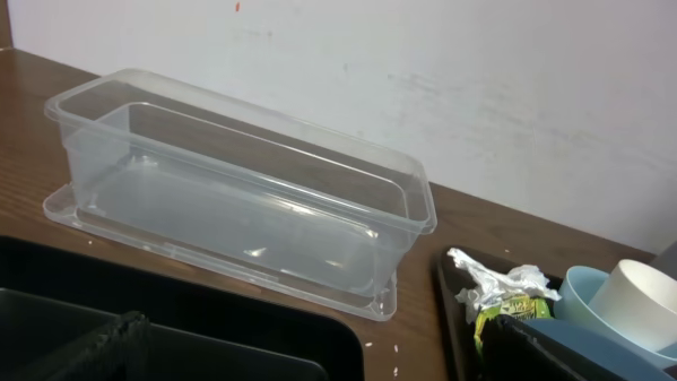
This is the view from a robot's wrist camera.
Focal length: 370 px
Prompt: Left or right of the claw is the white cup?
Response: right

Prompt: How far off are the gripper fingertips from the black tray near (245, 352) in cm? Just the number.
Response: 19.0

Prompt: In gripper-forward terms, how far away is the white cup from the tips in cm? Just the number.
Response: 19.0

